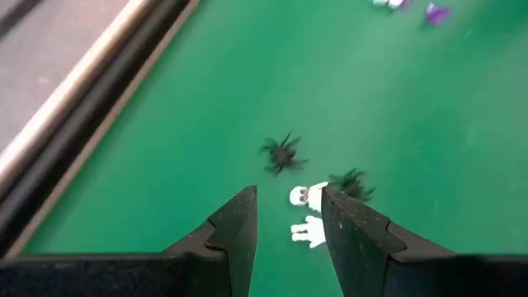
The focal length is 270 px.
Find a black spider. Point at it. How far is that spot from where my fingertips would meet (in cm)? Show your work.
Where the fingertips would meet: pixel (291, 197), depth ≈ 11.0 cm
Black spider: pixel (347, 182), depth ≈ 19.5 cm
Ahead = object depth − fingertip depth = 19.5 − 11.0 = 8.5 cm
Right of the fingertips ≈ 4.9 cm
Down from the fingertips ≈ 0.4 cm
Distance = √(ahead² + right² + down²) = √(8.5² + 4.9² + 0.4²) = 9.8 cm
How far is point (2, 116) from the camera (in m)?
0.18
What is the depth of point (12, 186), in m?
0.16
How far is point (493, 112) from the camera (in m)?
0.23
